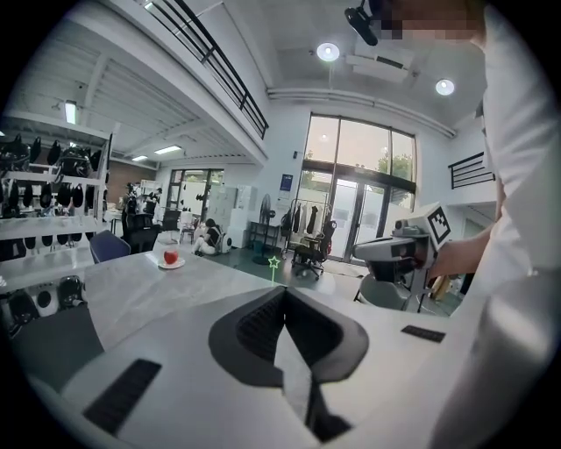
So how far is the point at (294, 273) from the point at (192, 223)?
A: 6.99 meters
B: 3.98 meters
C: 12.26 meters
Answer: B
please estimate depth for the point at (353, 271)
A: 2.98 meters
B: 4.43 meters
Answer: A
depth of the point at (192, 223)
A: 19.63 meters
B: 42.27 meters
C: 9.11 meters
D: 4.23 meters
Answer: D
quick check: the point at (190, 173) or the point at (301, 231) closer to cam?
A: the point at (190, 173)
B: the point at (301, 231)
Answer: B
